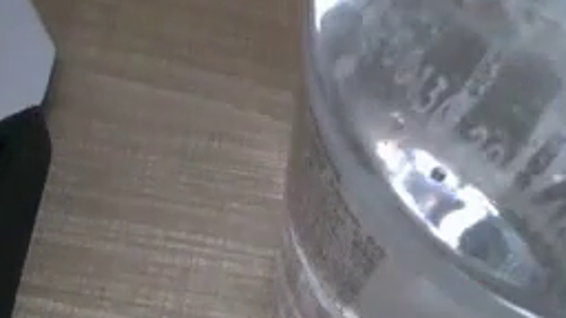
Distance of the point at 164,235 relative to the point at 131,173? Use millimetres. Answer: 21 mm.
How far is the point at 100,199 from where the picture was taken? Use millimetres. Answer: 206 mm.
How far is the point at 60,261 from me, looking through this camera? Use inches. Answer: 7.8 in.
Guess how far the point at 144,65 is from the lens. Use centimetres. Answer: 22.3 cm.
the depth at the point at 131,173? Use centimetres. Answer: 21.0 cm.
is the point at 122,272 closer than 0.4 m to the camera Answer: Yep.
